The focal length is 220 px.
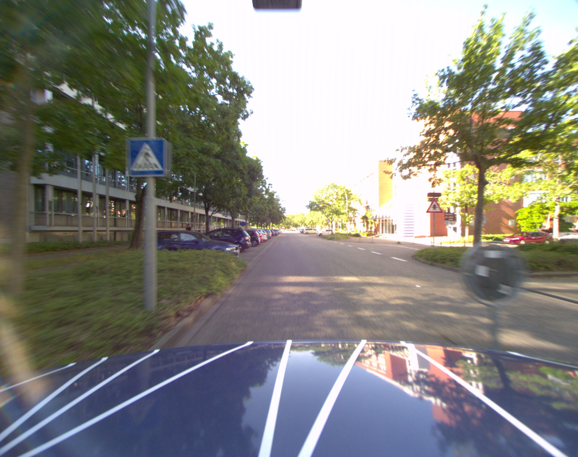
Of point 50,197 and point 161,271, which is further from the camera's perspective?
point 50,197

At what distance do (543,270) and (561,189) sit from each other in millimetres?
12753

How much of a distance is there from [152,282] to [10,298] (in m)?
1.94

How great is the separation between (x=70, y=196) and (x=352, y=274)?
24818 millimetres

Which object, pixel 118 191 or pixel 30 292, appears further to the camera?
pixel 118 191

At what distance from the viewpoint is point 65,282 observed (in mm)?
4398

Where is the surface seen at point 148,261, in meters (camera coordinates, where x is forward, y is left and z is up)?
(6.88, 4.37, -1.03)

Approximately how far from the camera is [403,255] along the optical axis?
570 inches

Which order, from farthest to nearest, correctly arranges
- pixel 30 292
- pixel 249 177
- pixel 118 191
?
pixel 118 191 > pixel 249 177 > pixel 30 292

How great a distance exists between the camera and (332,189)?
39.6 metres

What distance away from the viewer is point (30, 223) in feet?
50.0

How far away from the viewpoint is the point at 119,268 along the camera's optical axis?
20.2 feet

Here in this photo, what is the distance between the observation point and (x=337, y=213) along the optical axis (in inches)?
1530

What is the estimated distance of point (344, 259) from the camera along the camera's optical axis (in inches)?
477

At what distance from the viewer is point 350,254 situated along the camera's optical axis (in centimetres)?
1450

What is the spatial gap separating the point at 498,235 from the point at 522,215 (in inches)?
160

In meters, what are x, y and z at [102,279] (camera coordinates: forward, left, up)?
(4.97, 4.19, -1.16)

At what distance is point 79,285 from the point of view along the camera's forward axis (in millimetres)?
4764

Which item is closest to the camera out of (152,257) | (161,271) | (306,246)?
(161,271)

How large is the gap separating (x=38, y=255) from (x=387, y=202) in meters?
46.2

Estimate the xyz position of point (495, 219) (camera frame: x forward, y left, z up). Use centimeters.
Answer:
(3324, -3143, 136)

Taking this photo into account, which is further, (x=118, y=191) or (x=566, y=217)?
(x=566, y=217)

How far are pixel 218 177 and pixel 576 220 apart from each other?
52.3 meters
